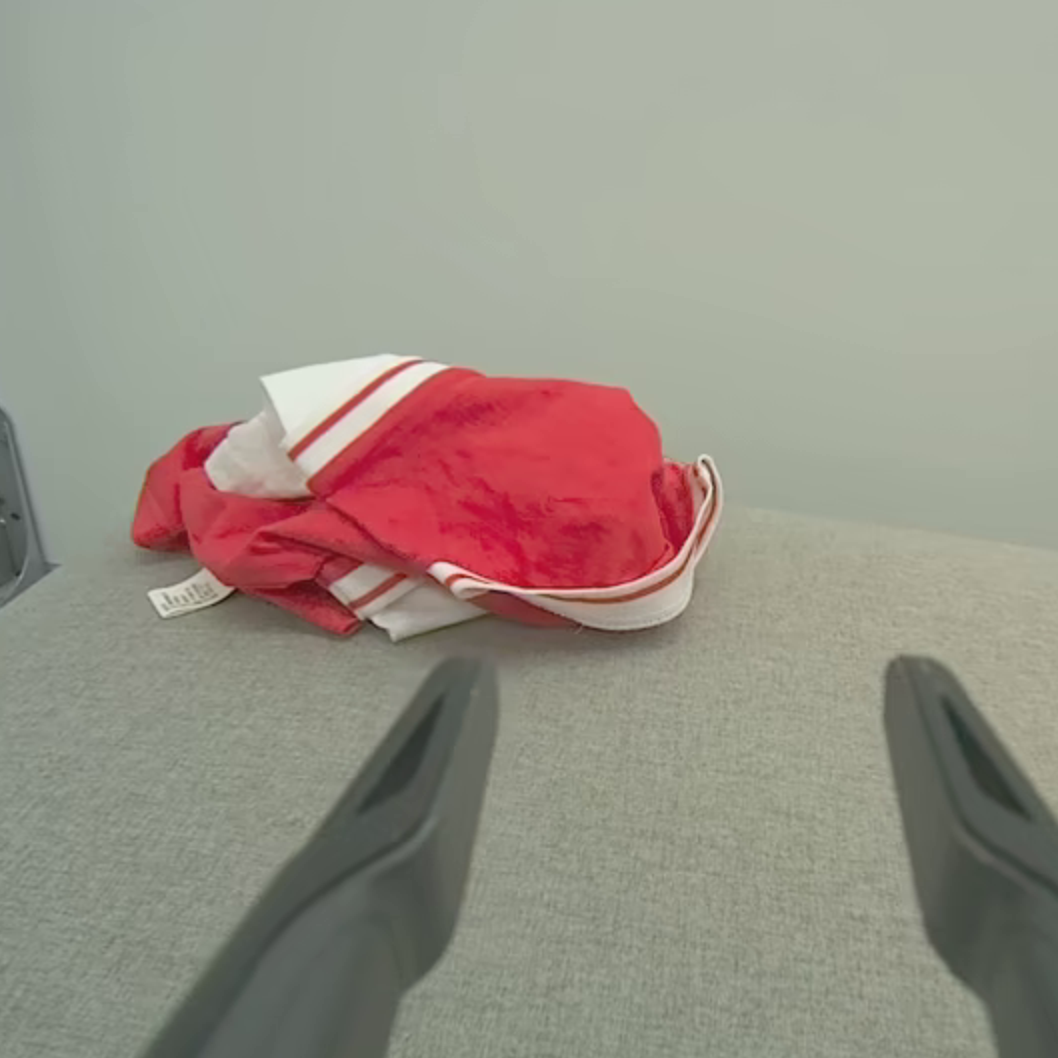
Is it false that the small white sewn-in label at (197, 593) sits left of the photo's centre?
=> no
If a hand at the photo's centre retreats from the small white sewn-in label at (197, 593), does it go right or left?
=> right
